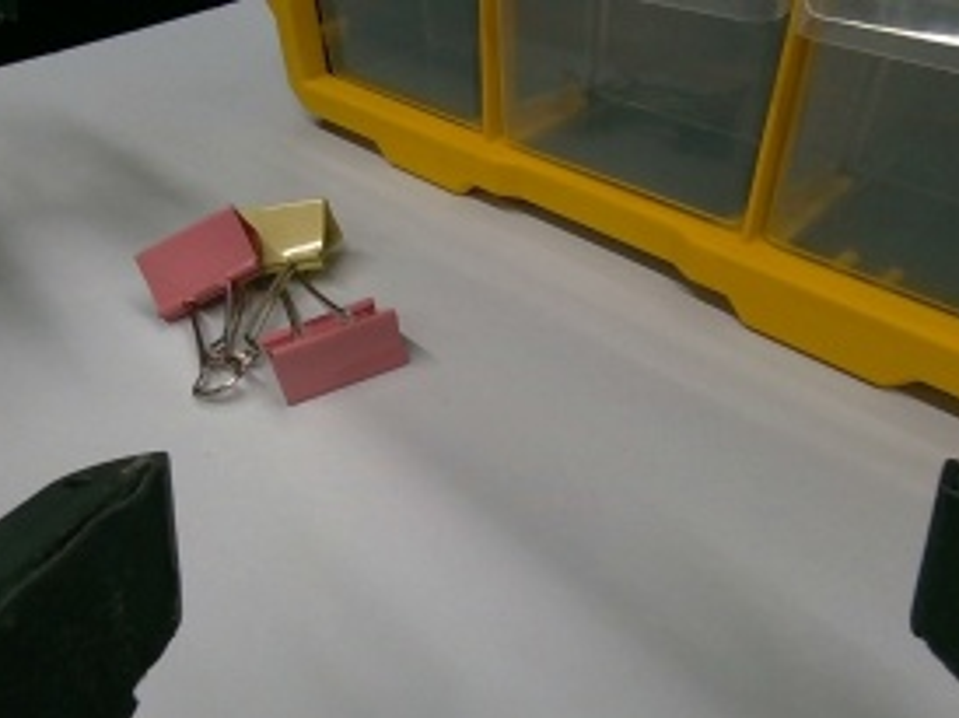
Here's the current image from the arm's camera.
If this photo were mirrored left to right, would the pink clip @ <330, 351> end up on the left half?

no

Would someone who claims the yellow organizer @ <908, 166> lies left of the image centre be mistaken?

yes

Suppose the picture is rotated 270 degrees clockwise. Is the pink clip then in the top or bottom half?

bottom

